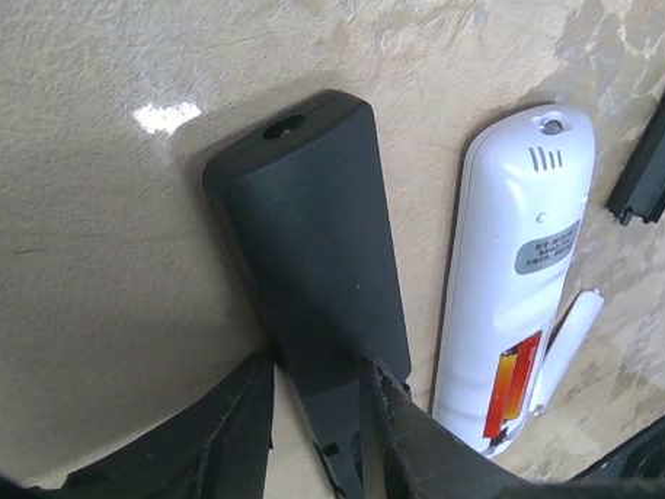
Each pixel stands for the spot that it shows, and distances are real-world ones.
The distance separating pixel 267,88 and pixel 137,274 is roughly 5 centimetres.
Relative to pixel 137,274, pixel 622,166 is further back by 10 centimetres.
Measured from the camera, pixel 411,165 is 15 centimetres away.
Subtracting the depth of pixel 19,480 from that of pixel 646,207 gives 11 centimetres.
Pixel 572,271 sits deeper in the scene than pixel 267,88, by 12 centimetres.
